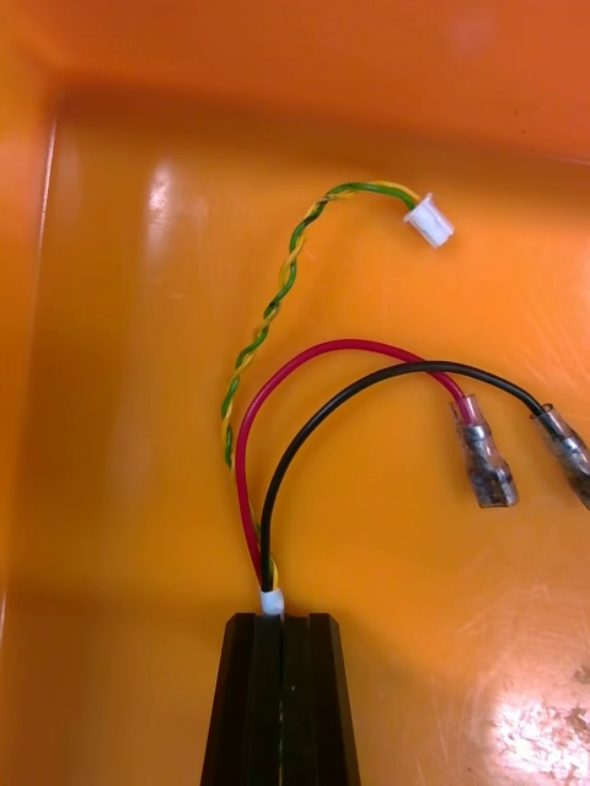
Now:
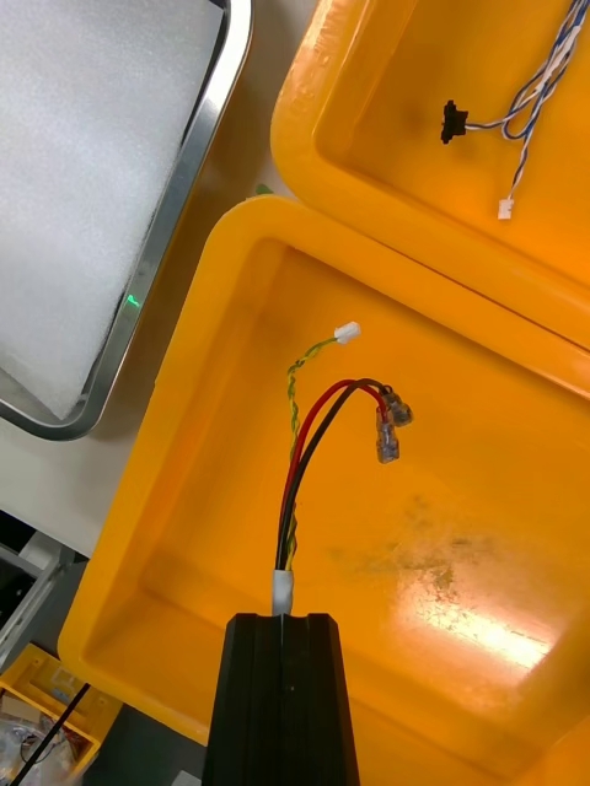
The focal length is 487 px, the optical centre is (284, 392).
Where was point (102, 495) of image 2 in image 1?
out of view
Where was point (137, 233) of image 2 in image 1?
out of view
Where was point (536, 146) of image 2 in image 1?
out of view
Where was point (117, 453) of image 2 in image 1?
out of view
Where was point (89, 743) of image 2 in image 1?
out of view
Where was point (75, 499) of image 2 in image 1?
out of view
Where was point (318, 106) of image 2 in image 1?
out of view
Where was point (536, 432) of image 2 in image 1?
out of view
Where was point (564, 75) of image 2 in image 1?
out of view
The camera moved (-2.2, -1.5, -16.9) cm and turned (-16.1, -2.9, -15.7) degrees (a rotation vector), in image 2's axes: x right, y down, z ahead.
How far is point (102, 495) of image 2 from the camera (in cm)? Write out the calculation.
Match in image 1: out of view, so can't triangulate
Estimated depth ≈ 32.8 cm
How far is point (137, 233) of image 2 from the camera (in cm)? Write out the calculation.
Match in image 1: out of view, so can't triangulate
Estimated depth ≈ 24.7 cm
